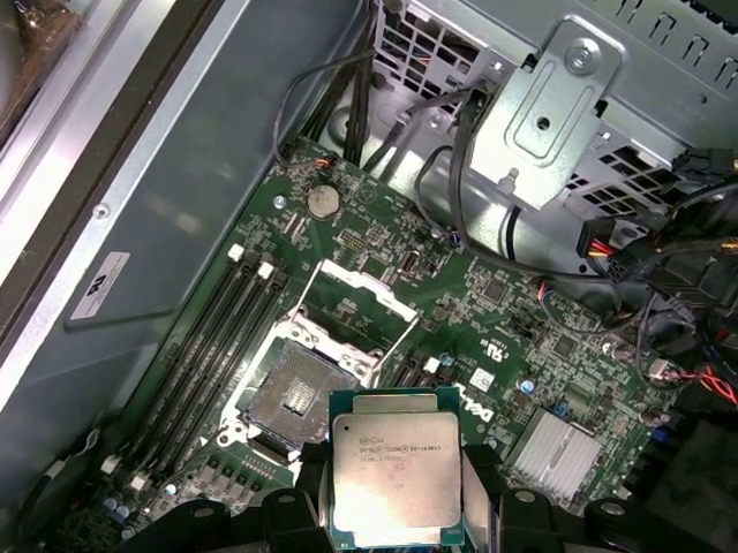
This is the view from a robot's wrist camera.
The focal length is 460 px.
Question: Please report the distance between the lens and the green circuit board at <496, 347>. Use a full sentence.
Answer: The image puts the green circuit board at <496, 347> at a depth of 0.294 m.

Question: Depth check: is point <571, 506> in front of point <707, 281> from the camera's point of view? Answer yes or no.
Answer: no

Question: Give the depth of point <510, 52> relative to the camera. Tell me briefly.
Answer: The distance from the camera to point <510, 52> is 0.211 m.

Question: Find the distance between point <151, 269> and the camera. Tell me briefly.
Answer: The camera depth at point <151, 269> is 0.204 m.

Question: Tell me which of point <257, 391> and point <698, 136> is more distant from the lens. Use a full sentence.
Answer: Comparing point <698, 136> and point <257, 391>, the more distant object is point <257, 391>.

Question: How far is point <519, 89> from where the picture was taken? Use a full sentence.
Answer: From where the picture was taken, point <519, 89> is about 0.209 m away.

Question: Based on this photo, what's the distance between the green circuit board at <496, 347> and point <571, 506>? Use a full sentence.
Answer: Measured point to point, the green circuit board at <496, 347> and point <571, 506> are 0.117 m apart.

